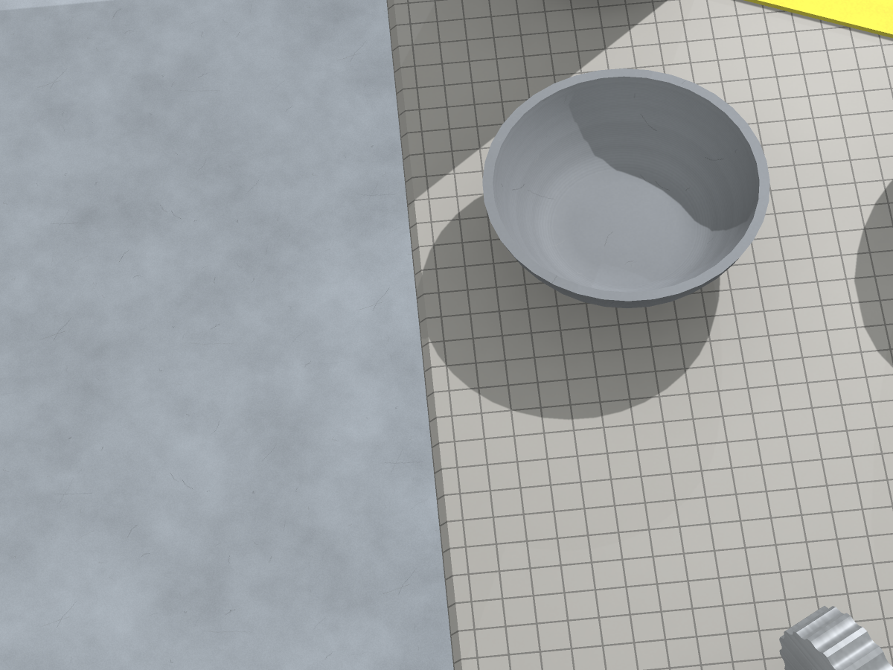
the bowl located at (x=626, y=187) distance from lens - 81 centimetres
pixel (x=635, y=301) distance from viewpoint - 76 centimetres
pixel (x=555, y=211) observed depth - 80 centimetres
